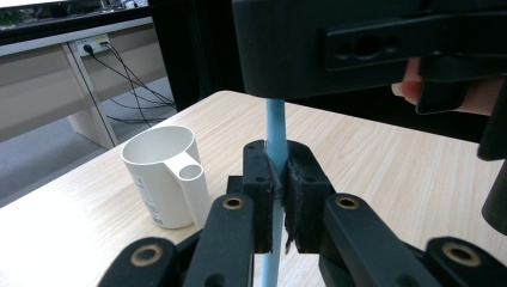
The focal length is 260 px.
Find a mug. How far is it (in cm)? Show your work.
Pixel: (159, 152)
Edge pixels: (153, 128), (179, 226)
Span in pixels = √((179 - 153)² + (226 - 128)²) = 101 px
True span ≈ 11.4 cm
Distance from the camera = focal length × true span / span in pixels = 260 × 11.4 / 101 = 29.3 cm
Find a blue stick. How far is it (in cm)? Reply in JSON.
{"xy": [276, 151], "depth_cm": 8.8}
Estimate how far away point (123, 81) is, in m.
1.466
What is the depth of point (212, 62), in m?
1.337
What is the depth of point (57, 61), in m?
1.220
